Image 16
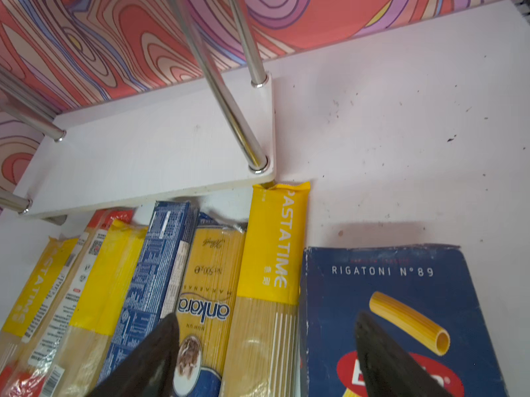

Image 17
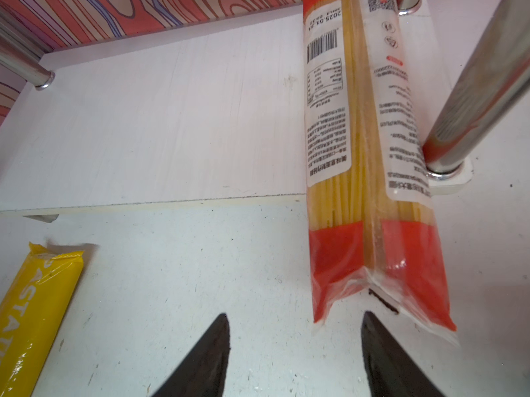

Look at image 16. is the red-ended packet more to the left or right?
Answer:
left
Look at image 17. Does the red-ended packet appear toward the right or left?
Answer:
right
